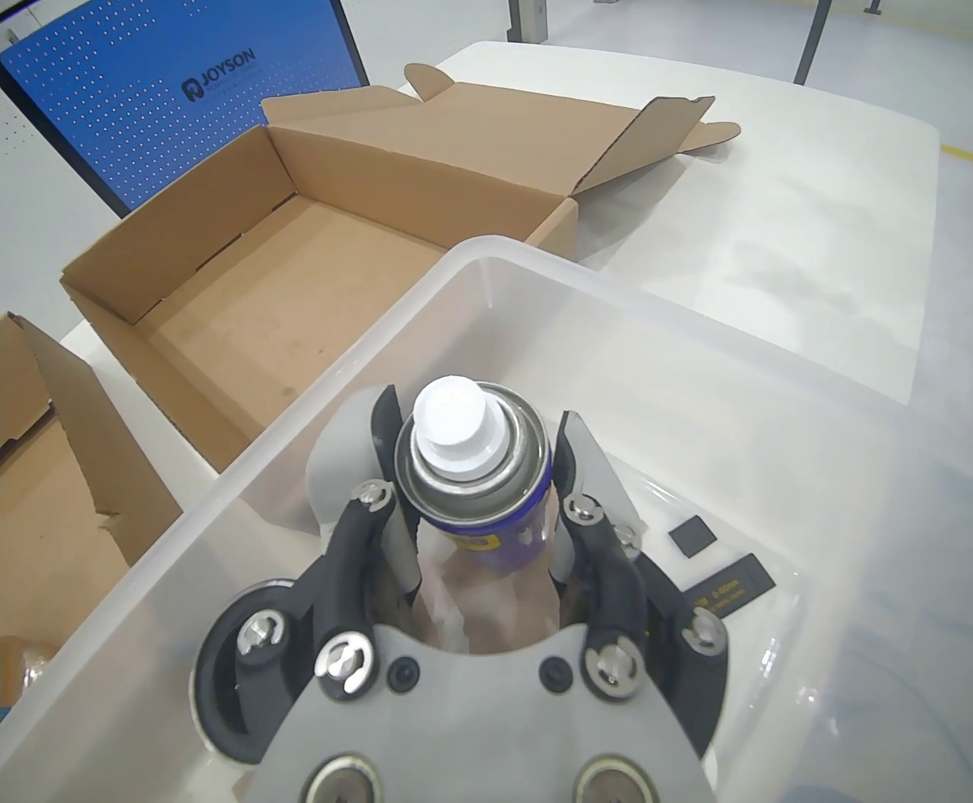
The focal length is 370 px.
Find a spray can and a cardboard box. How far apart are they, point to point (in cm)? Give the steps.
Spray can: at (471, 447), depth ≈ 8.9 cm
Cardboard box: at (228, 291), depth ≈ 30.7 cm
Gap across the image ≈ 24.3 cm
Depth gap = 30.7 - 8.9 = 21.8 cm
Distance = sqrt(gap across the image^2 + depth gap^2) = sqrt(24.3^2 + 21.8^2) = 32.6 cm
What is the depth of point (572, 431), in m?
0.113
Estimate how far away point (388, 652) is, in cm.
6.2
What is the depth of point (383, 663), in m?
0.060
